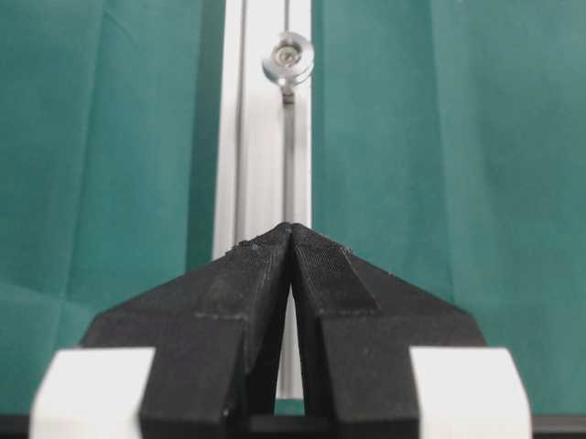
(1) Is distance camera to the shaft near (287,59) smaller than 50 cm? Write 1 for yes and 0 for no.
Solution: 1
(2) From the camera, how far is pixel (518,170)?
Solution: 38.2 cm
(3) Taking depth into account, what's the distance between pixel (481,21) and pixel (91,210)?
Solution: 30.7 cm
